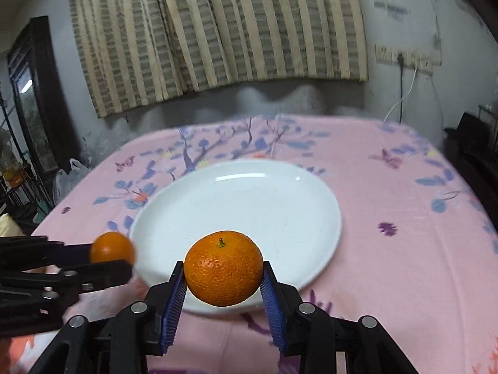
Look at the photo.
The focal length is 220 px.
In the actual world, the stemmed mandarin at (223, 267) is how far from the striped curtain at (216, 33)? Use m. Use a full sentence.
The straight-line distance between the stemmed mandarin at (223, 267) and the striped curtain at (216, 33) is 0.911 metres.
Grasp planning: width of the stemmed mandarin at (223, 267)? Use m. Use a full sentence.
The estimated width of the stemmed mandarin at (223, 267) is 0.043 metres.
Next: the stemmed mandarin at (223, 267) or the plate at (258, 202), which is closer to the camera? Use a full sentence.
Of the stemmed mandarin at (223, 267) and the plate at (258, 202), the shallower in depth is the stemmed mandarin.
